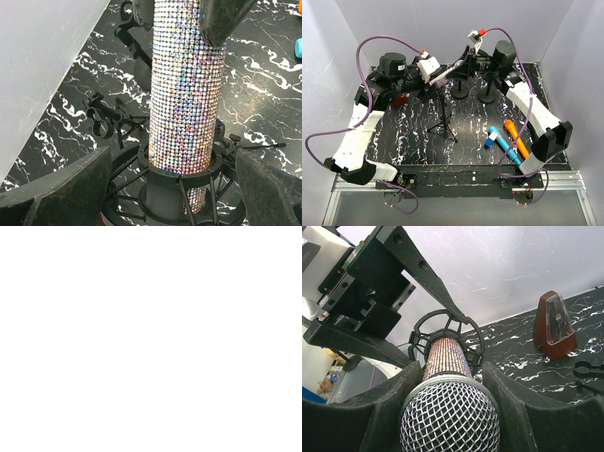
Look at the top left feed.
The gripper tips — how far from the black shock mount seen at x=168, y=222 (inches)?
I'd put it at 1.5 inches.
